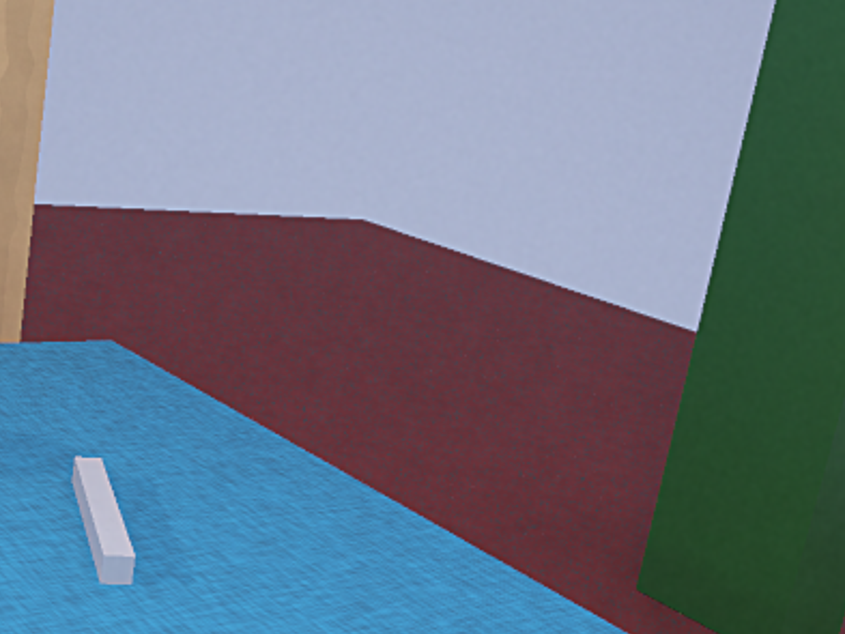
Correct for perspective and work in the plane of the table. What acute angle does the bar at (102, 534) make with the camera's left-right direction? 70°
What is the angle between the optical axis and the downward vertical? 78°
